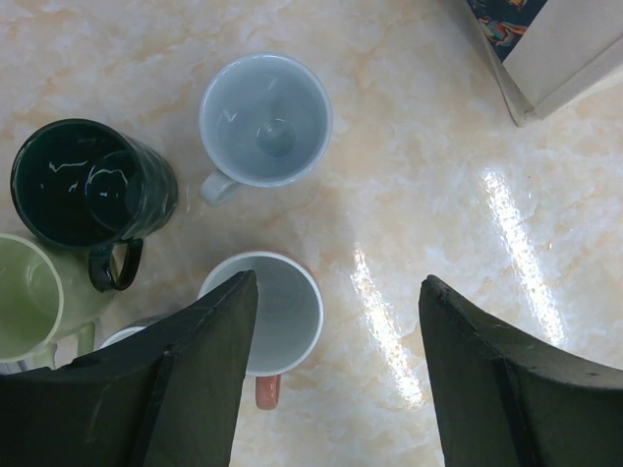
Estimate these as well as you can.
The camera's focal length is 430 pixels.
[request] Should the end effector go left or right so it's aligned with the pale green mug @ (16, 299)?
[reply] Pretty sure it's left.
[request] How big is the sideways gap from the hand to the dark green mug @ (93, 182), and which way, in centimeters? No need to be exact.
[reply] Around 20 centimeters to the left.
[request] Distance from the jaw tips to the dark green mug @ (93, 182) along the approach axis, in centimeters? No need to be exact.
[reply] Looks like 18 centimeters.
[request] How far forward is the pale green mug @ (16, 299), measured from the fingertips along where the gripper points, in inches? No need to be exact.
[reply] About 4 inches, forward only.
